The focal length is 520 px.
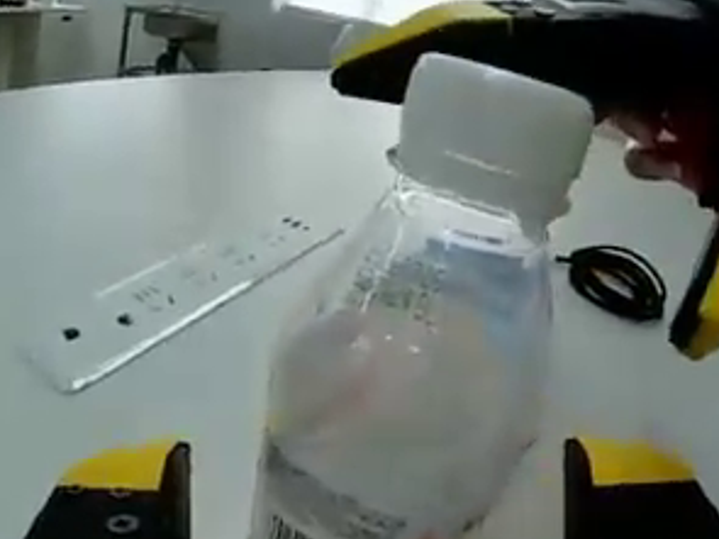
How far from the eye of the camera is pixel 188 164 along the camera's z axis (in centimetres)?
50.7

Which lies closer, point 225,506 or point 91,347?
point 225,506

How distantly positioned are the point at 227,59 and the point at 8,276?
112.23 inches

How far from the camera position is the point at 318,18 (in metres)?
2.485

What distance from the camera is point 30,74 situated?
2.502m

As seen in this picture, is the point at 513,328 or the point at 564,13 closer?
the point at 513,328

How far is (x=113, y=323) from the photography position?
26.4cm

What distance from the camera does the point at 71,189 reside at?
395 mm

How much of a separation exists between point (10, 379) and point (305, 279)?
0.691 feet

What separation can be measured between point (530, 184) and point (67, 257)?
0.320 m

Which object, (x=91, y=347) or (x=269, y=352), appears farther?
(x=269, y=352)

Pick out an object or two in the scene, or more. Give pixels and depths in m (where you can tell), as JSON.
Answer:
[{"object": "black coiled cable", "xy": [617, 279]}, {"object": "white power strip", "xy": [179, 303], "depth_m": 0.297}, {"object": "white cap", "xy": [493, 137], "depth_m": 0.075}]

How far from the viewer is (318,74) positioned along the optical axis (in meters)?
1.361

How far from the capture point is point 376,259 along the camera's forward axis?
3.28 inches

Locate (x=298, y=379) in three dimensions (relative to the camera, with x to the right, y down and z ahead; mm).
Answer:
(-11, 19, 88)

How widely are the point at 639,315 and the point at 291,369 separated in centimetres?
41.0

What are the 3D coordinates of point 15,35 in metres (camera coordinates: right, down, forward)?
(-2.218, -1.416, 2.481)

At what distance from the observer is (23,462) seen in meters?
0.169
